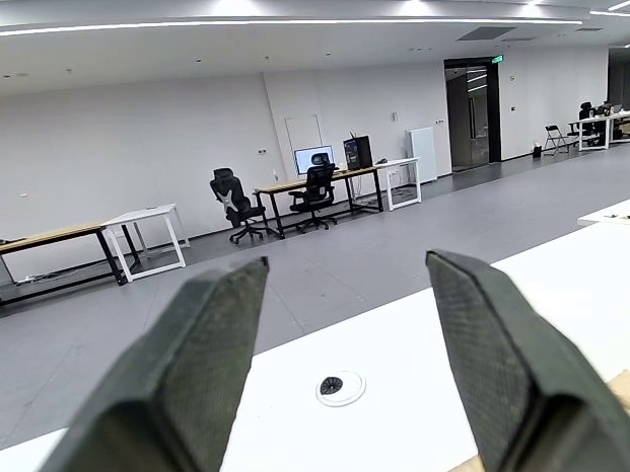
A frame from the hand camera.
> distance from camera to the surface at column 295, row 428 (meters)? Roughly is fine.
0.31 meters.
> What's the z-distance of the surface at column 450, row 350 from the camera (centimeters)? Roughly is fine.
8 centimeters.
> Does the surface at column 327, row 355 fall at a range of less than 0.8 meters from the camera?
Yes.
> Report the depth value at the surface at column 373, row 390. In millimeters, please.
343 millimeters.
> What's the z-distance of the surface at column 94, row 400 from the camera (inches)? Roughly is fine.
2 inches.
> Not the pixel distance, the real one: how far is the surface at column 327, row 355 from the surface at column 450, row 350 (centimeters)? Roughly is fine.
36 centimeters.
